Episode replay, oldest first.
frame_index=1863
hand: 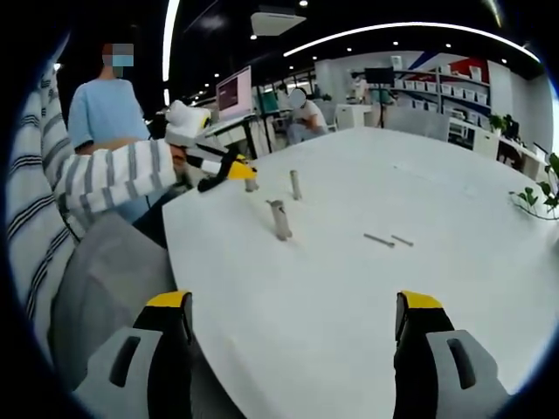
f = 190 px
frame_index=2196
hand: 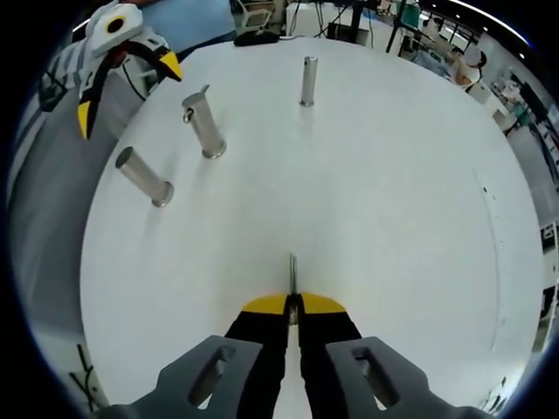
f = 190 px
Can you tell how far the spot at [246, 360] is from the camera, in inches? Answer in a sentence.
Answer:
I'd say 1.9 inches.
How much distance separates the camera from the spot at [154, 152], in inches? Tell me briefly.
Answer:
Looks like 6.7 inches.
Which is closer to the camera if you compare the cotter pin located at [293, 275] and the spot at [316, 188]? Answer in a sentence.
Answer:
Pretty sure it's the cotter pin located at [293, 275].
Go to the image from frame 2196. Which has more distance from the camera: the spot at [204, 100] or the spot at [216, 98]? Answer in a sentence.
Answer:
I'd go with the spot at [216, 98].
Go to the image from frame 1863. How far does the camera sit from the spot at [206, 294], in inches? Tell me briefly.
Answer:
Looks like 8.9 inches.
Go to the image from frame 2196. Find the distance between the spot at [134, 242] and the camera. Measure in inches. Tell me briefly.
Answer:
Roughly 5.1 inches.
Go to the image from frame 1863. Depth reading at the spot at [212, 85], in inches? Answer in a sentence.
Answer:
Its depth is about 162.5 inches.
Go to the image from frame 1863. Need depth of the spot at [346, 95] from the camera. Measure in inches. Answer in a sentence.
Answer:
The camera is 171.4 inches from the spot at [346, 95].
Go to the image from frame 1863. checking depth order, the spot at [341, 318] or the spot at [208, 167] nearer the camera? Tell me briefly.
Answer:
The spot at [341, 318].
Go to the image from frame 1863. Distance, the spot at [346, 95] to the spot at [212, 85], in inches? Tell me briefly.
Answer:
Around 153.3 inches, point to point.
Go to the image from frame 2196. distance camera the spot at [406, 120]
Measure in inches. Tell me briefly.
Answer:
7.8 inches from the camera.
